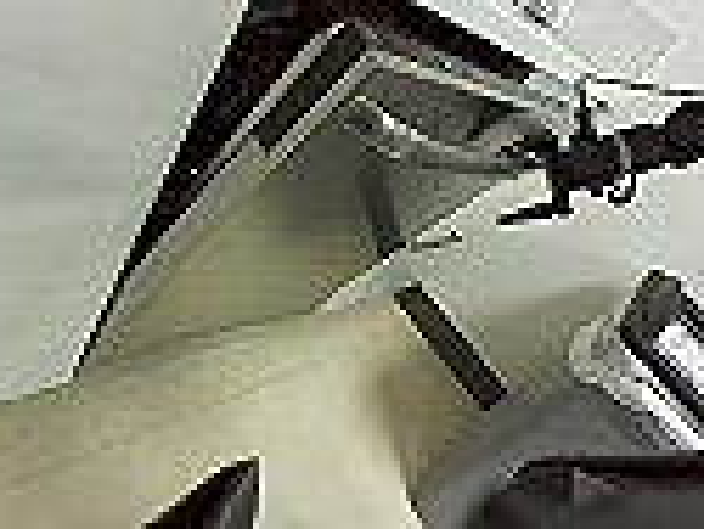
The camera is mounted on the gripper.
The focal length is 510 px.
camera distance: the spot at pixel <261, 160> less than the spot at pixel <661, 75>? (Y/N)
Y
What's the length of the vector from the spot at pixel <211, 351> to the spot at pixel <323, 301>?
297 mm
The spot at pixel <211, 351> is how far from the camera?
1173 mm
